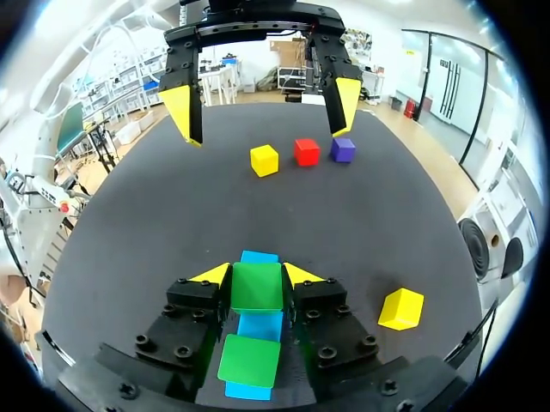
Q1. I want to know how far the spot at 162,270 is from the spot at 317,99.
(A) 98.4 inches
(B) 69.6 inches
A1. A

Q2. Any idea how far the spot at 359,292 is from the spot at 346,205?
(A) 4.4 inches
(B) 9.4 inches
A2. A

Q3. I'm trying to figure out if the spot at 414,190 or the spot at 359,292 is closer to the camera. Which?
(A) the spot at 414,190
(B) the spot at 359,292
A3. B

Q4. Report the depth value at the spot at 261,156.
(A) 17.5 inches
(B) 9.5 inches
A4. B

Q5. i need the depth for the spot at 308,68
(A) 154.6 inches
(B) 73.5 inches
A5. B

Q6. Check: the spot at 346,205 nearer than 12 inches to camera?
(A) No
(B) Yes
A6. B

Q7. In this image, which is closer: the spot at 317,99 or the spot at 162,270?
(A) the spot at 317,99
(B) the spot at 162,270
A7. B

